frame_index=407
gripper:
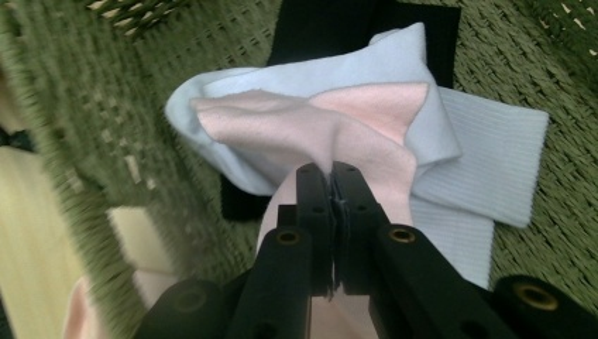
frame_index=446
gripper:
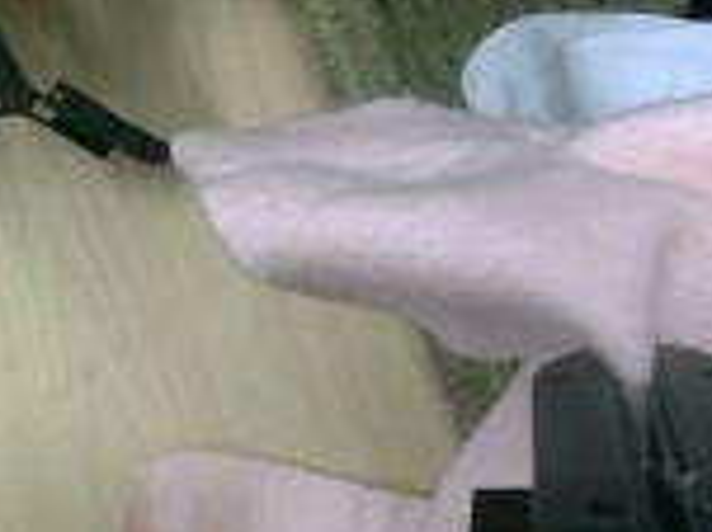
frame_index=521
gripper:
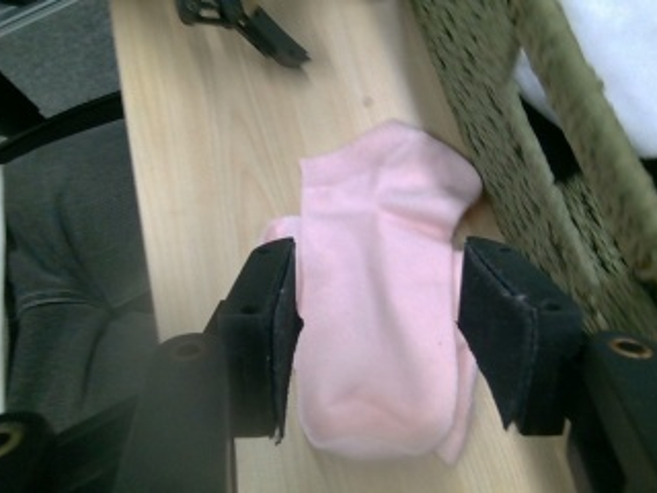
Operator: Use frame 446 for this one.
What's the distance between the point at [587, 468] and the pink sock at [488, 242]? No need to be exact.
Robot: 4 cm
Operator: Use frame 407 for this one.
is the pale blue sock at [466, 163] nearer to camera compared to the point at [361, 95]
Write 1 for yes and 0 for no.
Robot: 0
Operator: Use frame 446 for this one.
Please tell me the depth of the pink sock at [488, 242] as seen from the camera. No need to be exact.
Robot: 12 cm
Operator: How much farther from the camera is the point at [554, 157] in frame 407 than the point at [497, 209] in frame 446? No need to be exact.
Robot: 6 cm
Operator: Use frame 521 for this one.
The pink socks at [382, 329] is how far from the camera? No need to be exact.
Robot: 23 cm
